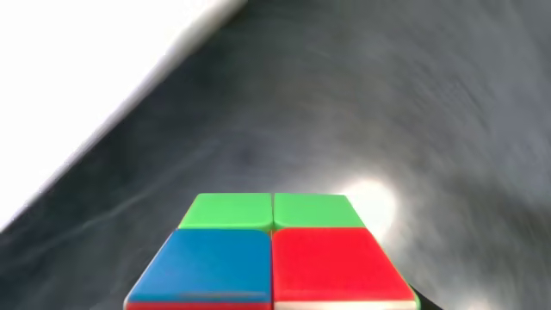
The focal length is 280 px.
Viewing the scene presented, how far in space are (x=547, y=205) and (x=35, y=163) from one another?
1.202 feet

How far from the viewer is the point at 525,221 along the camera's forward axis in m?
0.234

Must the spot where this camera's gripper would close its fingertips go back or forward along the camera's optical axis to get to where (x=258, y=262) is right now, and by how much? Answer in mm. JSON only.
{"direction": "back", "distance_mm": 44}

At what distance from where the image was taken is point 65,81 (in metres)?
0.151

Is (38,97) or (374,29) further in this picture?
(374,29)

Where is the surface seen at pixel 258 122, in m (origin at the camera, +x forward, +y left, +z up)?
(0.235, 0.013, 0.029)

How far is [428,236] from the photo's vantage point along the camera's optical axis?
0.775 feet

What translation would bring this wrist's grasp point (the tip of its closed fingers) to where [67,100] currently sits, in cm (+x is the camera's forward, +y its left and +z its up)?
(5.1, 11.1, 6.1)

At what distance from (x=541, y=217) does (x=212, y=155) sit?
280mm

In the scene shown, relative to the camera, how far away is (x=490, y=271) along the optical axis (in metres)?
0.236

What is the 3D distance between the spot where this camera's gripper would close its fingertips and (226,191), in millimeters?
143

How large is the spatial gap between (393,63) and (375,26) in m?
0.033

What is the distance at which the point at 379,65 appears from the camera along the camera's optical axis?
9.11 inches

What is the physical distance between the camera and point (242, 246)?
0.061 m

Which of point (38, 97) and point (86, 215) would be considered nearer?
point (38, 97)

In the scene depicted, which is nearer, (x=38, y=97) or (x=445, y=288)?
(x=38, y=97)

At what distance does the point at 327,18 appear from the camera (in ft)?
0.757

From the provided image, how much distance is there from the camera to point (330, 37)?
0.231 meters

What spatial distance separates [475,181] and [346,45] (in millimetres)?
156

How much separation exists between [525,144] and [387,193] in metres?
0.120

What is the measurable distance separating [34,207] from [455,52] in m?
0.377

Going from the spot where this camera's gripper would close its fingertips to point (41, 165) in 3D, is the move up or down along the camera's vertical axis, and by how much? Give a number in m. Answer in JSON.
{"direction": "up", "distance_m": 0.026}

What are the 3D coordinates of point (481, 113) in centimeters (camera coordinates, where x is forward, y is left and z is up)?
(23.2, -17.2, 3.7)

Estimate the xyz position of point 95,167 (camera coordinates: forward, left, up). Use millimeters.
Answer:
(236, 150, -8)

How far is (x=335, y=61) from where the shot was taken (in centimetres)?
23.2
